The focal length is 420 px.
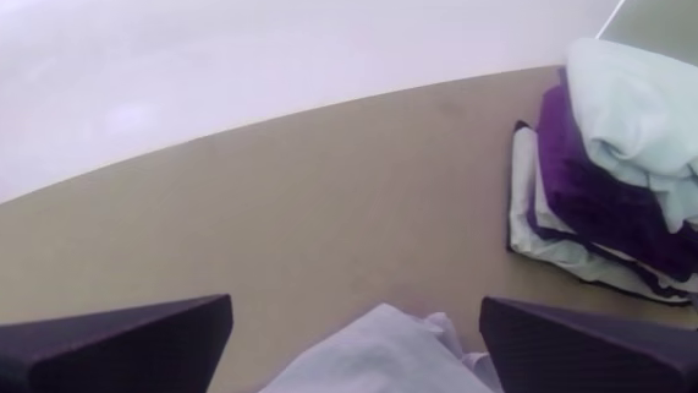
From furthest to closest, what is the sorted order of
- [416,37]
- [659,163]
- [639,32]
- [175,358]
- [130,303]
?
1. [639,32]
2. [416,37]
3. [130,303]
4. [659,163]
5. [175,358]

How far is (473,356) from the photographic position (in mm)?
350

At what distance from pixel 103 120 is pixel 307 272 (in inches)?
12.88

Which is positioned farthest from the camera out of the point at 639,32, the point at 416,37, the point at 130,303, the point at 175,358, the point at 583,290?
the point at 639,32

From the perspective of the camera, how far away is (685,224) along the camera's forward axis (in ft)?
1.040

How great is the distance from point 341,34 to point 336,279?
1.071 ft

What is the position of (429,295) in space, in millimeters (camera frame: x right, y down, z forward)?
(76, 93, 384)

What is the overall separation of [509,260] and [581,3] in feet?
1.986

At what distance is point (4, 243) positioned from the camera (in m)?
0.325

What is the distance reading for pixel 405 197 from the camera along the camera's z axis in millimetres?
435

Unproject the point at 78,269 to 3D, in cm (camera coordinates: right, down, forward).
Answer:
(-25.3, 6.8, 33.2)

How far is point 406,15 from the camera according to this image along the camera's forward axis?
550 mm

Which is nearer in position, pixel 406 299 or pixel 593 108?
pixel 593 108

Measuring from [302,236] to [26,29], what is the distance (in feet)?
1.196

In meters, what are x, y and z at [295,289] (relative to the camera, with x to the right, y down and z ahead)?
(-0.048, 0.082, 0.366)

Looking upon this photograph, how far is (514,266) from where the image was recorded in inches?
16.37

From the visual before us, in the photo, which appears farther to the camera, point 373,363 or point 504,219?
point 504,219

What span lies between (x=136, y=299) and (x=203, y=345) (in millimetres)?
293

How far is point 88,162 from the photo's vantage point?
0.487 metres

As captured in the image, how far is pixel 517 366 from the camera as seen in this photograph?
0.285 ft

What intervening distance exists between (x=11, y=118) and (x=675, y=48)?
1306mm

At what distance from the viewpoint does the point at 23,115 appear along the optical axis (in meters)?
0.391
